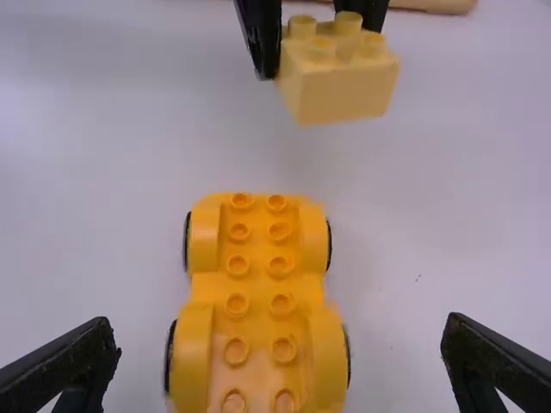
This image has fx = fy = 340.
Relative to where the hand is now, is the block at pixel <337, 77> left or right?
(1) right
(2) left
1
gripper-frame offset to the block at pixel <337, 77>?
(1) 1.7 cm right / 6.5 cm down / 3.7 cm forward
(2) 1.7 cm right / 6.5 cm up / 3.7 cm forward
2
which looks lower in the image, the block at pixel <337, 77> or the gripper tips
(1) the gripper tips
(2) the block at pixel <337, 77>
1
